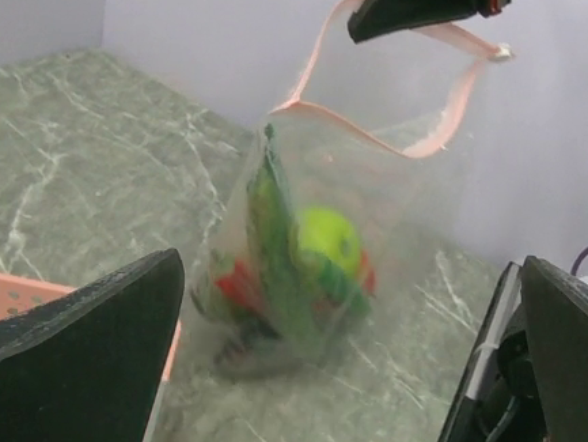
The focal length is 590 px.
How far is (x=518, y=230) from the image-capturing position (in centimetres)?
75.8

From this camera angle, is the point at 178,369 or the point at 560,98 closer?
the point at 178,369

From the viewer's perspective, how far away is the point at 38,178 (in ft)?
2.19

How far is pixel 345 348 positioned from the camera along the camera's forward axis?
0.58m

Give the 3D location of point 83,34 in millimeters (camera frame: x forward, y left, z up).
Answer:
(925, 315, 283)

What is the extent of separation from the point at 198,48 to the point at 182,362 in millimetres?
516

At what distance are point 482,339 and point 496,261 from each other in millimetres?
175

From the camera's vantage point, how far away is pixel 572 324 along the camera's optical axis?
0.10 meters

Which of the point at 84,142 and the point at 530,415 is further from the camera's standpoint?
the point at 84,142

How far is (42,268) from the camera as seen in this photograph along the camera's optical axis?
1.865 feet

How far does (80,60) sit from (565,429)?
91.2 centimetres

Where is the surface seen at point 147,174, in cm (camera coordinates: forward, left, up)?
(72.4, 17.1, 5.6)

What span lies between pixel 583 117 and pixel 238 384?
0.49 m

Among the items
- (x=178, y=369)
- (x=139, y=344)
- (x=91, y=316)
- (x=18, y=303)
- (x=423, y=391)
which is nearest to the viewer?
(x=91, y=316)

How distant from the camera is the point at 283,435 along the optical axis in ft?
1.61

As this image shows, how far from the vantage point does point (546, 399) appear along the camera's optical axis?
12.2cm

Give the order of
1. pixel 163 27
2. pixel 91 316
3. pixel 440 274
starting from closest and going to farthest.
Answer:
pixel 91 316 → pixel 440 274 → pixel 163 27

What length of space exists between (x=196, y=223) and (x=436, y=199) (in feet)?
1.08

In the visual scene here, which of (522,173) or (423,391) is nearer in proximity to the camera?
(423,391)

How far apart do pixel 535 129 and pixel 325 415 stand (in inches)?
16.79

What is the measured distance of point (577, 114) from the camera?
658 mm

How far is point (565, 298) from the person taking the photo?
0.11 m

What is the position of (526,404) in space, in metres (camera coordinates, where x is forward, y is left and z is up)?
(0.470, -0.193, -0.152)
